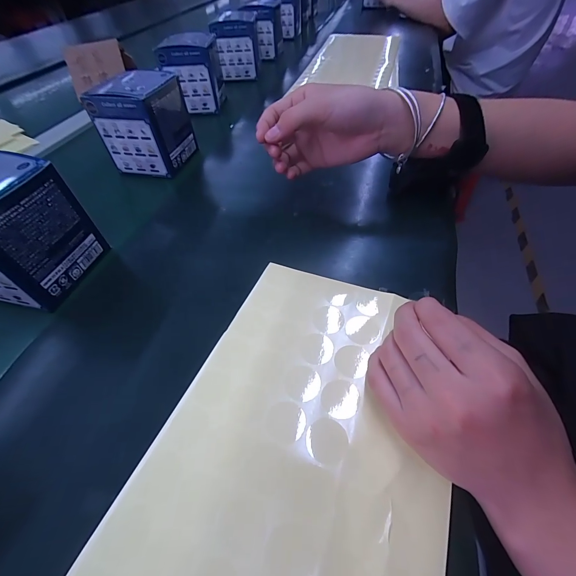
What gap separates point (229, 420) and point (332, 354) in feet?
0.26

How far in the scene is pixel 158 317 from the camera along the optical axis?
0.768ft

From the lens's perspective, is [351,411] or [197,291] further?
[197,291]

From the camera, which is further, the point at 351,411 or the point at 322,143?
the point at 322,143

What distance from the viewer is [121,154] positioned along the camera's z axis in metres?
0.36

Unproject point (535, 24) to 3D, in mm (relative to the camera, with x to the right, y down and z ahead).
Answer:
(709, -755, 839)

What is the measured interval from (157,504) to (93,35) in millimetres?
1447

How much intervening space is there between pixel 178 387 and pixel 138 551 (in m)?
0.08

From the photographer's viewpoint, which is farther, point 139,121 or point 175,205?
point 175,205

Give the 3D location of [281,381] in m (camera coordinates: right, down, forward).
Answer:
(-0.004, 0.063, 0.198)

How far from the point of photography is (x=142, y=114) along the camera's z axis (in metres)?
0.32

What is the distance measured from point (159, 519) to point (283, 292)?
16.3cm

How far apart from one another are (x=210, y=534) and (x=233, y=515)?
13mm

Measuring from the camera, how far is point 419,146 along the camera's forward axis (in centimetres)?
26.4

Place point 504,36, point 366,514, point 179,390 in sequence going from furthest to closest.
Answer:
point 504,36
point 179,390
point 366,514

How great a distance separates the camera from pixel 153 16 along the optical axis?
1127 mm

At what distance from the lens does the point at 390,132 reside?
0.831ft

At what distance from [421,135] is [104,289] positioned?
30.5cm

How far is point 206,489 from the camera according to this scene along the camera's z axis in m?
0.16

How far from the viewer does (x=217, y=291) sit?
25.3 centimetres

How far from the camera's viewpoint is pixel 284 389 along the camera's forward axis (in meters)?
0.20

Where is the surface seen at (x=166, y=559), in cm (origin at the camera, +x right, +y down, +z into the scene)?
(-6.0, 13.3, 14.4)

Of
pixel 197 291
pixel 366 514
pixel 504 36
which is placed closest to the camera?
pixel 366 514
